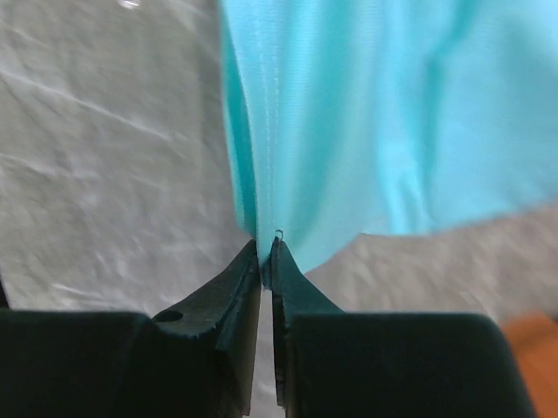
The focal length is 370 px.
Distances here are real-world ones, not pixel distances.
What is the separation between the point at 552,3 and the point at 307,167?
0.12 metres

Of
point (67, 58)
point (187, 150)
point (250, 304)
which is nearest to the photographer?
point (250, 304)

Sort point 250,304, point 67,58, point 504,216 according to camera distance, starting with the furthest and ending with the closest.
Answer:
point 504,216
point 67,58
point 250,304

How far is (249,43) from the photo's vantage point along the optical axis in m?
0.15

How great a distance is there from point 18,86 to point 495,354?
0.586 ft

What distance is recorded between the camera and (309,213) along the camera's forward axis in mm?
191

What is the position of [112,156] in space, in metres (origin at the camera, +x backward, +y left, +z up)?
(-0.165, 0.075, 0.024)

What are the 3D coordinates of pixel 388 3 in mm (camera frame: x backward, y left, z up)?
(-149, -45, 85)

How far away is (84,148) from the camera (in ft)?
0.53

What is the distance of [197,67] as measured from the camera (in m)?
0.15

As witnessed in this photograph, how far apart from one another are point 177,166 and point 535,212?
214 millimetres

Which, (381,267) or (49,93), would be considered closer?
(49,93)

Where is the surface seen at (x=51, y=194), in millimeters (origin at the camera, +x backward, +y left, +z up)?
(-169, 105, 7)

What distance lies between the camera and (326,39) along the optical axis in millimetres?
154

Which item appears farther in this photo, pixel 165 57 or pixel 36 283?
pixel 36 283

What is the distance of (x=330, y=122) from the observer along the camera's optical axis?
17.1 cm

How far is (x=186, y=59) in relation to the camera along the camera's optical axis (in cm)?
15.1

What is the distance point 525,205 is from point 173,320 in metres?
0.23

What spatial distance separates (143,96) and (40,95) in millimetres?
41

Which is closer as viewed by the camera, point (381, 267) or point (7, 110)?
point (7, 110)

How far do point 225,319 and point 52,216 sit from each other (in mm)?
142

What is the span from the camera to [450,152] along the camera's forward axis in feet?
0.62

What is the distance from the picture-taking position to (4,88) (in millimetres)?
145
